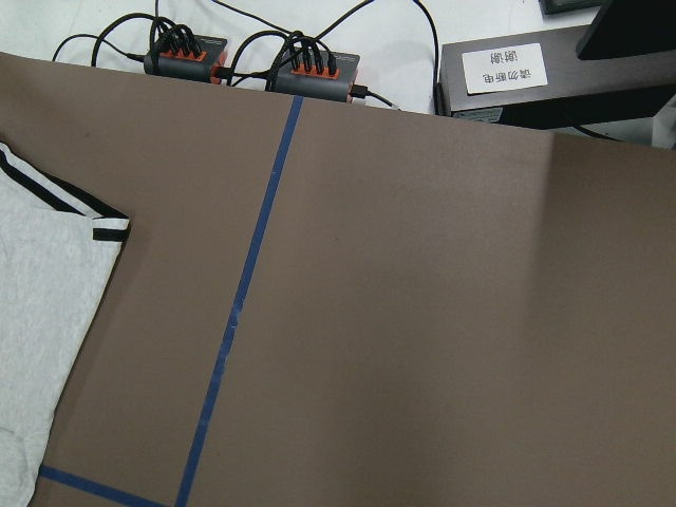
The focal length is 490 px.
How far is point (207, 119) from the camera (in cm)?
50.0
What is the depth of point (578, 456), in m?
0.383
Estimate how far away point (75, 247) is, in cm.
48.0
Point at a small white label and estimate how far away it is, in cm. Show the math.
Location: (514, 68)
Edge pixels: (465, 74), (543, 63)
Size in the image = sqrt((543 - 465)^2 + (74 - 63)^2) = 79 px
Physical size: about 7.8 cm
Distance = focal length * physical size / size in the image = 490 * 7.8 / 79 = 48.4 cm
